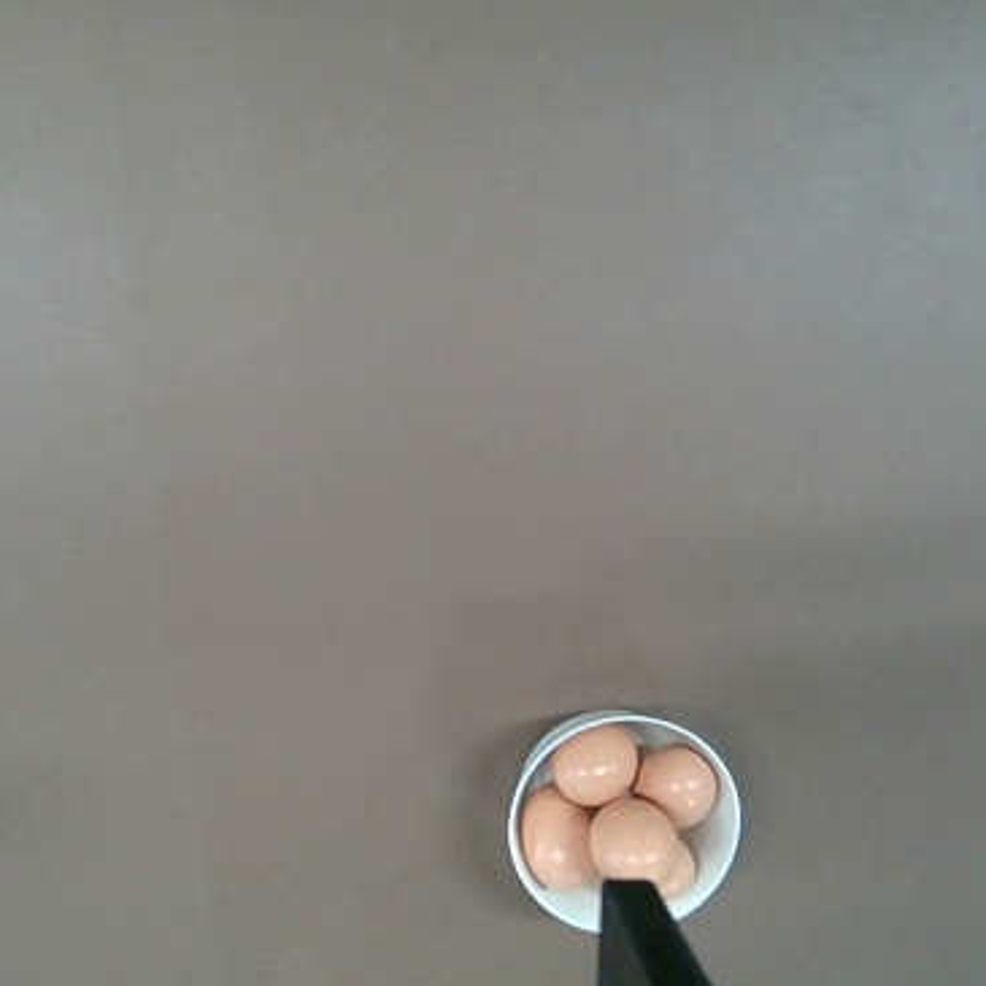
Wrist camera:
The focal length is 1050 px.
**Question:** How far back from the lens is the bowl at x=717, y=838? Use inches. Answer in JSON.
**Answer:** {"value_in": 21.2}

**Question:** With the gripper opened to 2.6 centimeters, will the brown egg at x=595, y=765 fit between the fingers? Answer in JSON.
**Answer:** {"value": false}

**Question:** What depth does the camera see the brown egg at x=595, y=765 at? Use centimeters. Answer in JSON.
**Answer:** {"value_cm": 52.0}

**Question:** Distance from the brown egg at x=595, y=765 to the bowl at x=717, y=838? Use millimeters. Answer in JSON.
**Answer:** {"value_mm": 81}

